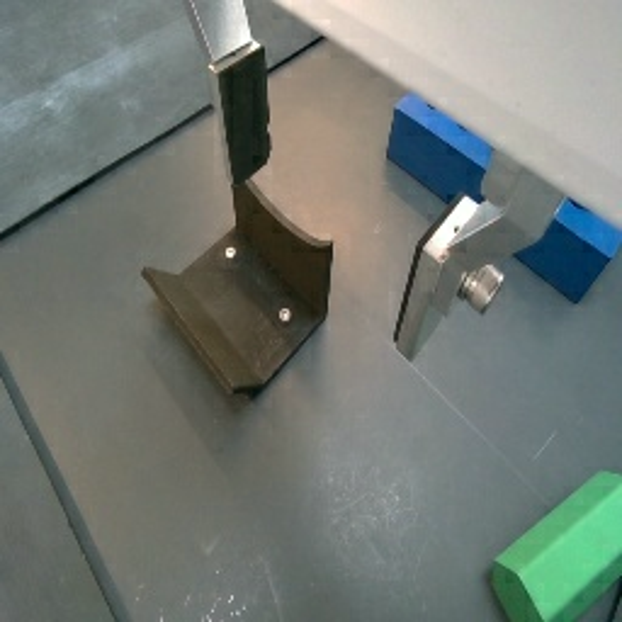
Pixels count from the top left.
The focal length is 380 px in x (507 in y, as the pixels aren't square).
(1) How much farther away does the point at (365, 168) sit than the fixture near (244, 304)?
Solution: 97 mm.
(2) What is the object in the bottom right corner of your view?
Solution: It is a green block with angled faces, partly cut off by the edge of the picture.
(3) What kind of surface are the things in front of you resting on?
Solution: A flat, scuffed grey surface.
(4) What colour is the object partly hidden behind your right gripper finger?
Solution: Blue.
